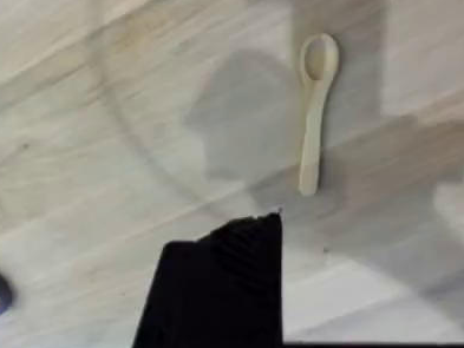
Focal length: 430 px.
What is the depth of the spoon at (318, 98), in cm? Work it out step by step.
Physical size: about 10.7 cm
Edges: (318, 188), (319, 33)
Size in the image = sqrt((319 - 318)^2 + (188 - 33)^2) = 155 px
Depth = focal length * physical size / size in the image = 430 * 10.7 / 155 = 29.7 cm
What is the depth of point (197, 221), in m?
0.33
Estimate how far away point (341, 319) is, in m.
0.36
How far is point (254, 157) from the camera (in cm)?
31.0
